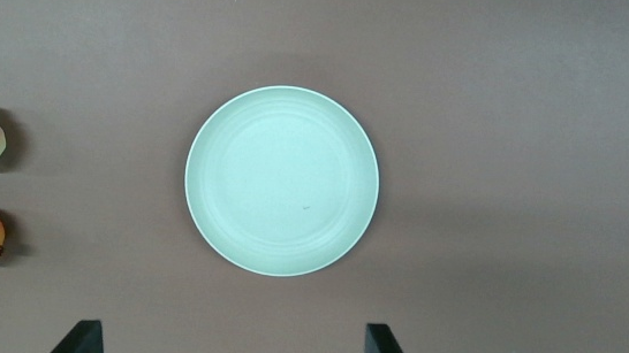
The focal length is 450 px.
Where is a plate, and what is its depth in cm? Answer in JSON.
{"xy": [281, 179], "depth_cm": 54.5}
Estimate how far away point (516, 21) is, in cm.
50.9
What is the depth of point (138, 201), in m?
0.564
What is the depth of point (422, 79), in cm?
52.4
